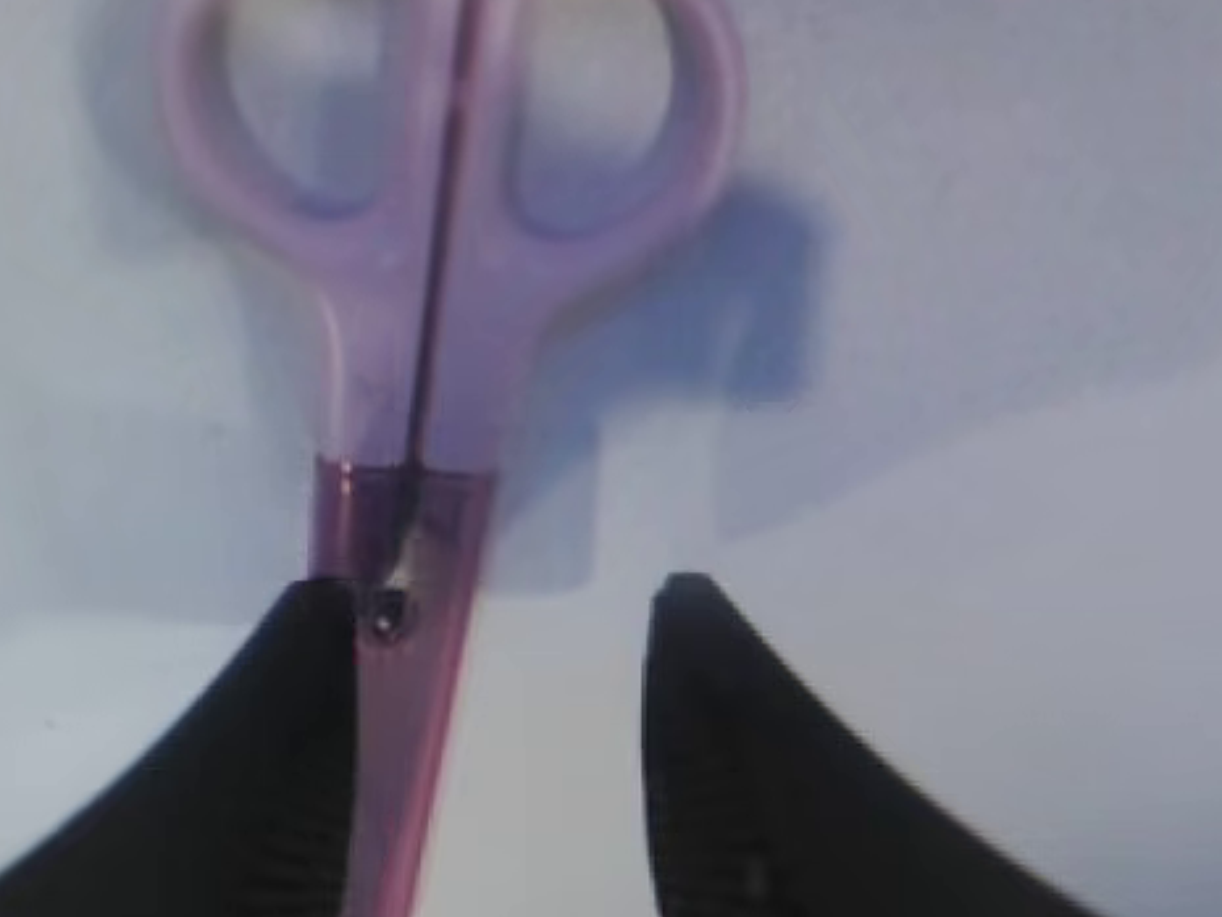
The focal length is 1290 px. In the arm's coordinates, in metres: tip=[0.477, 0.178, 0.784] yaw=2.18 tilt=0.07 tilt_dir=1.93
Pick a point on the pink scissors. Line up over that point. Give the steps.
Pink scissors: pixel (440, 285)
Spot straight below the gripper: (491, 567)
Gap right in the picture ~ -0.006 m
Gap up in the picture ~ 0.032 m
Picture right, in the arm's axes = (cos(yaw), sin(yaw)) = (cos(2.18), sin(2.18)) = (-0.572, 0.820)
Picture up, in the arm's axes = (-sin(yaw), cos(yaw)) = (-0.820, -0.572)
Move = gap right * picture right + gap up * picture up = -0.006 * (-0.572, 0.820) + 0.032 * (-0.820, -0.572) = (-0.023, -0.023) m
New position = tip + move = (0.477, 0.178) + (-0.023, -0.023) = (0.454, 0.155) m
Distance to move = sqrt((-0.023)**2 + (-0.023)**2) = 0.033 m
Lined up to begin with (within 0.02 m)? 0.033 >= 0.02, so no
